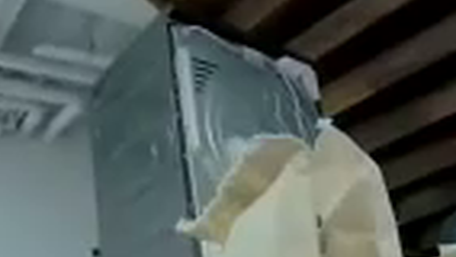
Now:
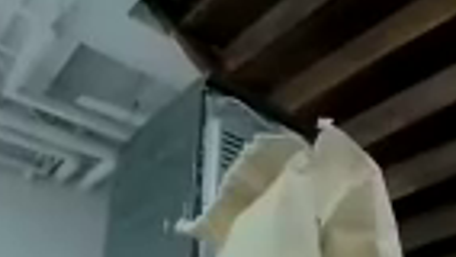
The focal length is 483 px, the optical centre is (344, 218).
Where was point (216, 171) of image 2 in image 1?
[193, 101]
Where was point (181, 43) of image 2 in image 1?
out of view
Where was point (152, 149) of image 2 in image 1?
[122, 88]
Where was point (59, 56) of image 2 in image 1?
[10, 10]
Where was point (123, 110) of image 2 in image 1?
[82, 53]
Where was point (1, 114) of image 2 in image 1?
out of view
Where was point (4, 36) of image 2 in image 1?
out of view
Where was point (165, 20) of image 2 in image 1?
out of view
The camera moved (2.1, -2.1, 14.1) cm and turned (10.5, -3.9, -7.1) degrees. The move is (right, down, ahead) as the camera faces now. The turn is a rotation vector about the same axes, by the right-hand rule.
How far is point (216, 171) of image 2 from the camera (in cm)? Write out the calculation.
Same point in image 1: (193, 101)
Lens distortion: too large to triangulate
Estimated depth ≈ 109.2 cm
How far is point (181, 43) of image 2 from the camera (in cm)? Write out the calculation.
Same point in image 1: out of view, so can't triangulate
Estimated depth ≈ 190.5 cm
